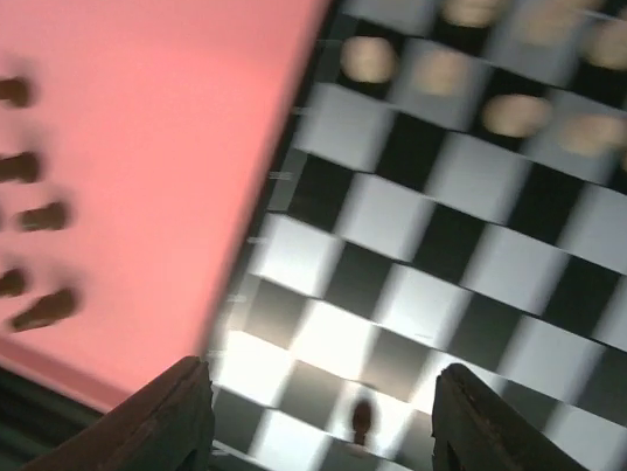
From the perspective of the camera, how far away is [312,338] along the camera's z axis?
22.5 cm

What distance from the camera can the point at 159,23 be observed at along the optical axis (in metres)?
0.227

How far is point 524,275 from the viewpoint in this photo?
0.204 metres

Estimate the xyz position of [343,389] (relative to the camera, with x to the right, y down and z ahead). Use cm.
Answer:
(1.5, 7.6, 22.7)

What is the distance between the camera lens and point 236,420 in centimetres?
23.9

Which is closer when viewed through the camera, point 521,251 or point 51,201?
point 521,251

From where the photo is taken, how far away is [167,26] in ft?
0.741

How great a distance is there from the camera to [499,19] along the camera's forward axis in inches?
7.46

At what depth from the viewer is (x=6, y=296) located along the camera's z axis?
252mm

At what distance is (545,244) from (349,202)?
90mm

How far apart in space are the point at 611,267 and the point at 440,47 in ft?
0.401

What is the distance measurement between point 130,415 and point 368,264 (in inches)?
6.26

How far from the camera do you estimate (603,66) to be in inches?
7.28

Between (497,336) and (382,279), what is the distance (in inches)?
2.33

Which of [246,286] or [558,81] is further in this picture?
[246,286]

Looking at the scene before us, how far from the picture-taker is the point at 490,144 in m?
0.198

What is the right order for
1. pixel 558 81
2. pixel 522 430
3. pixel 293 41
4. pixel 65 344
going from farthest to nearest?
pixel 65 344, pixel 293 41, pixel 558 81, pixel 522 430

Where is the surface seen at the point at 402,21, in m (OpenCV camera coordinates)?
(0.039, -0.093, 0.196)

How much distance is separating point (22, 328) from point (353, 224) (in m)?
0.170

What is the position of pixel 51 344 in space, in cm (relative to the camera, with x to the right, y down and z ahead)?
(-15.1, 6.3, 26.5)

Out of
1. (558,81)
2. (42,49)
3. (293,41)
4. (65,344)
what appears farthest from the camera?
(65,344)

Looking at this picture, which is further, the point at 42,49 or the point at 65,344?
the point at 65,344

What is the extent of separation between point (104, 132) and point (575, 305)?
9.68 inches
